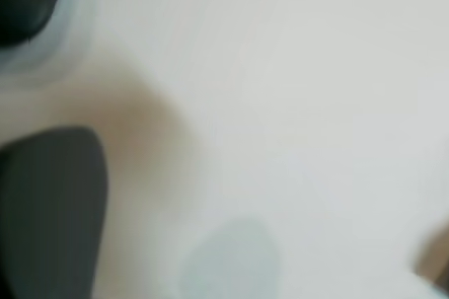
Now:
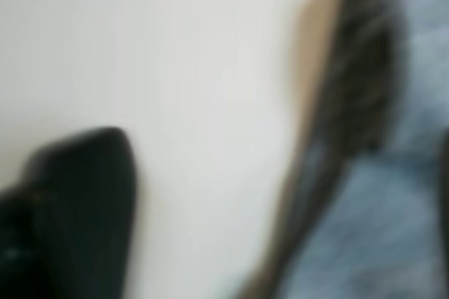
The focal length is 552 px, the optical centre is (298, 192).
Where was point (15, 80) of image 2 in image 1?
out of view
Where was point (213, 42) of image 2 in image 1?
out of view
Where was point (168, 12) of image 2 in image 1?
out of view
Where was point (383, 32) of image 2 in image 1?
out of view
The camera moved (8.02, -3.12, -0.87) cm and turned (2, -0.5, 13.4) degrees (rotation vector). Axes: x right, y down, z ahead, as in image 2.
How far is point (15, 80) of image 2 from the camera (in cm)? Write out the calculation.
In image 1: out of view, so can't triangulate
Depth by eye ≈ 23.8 cm
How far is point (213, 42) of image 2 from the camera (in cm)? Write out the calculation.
In image 1: out of view, so can't triangulate
Depth by eye ≈ 23.6 cm
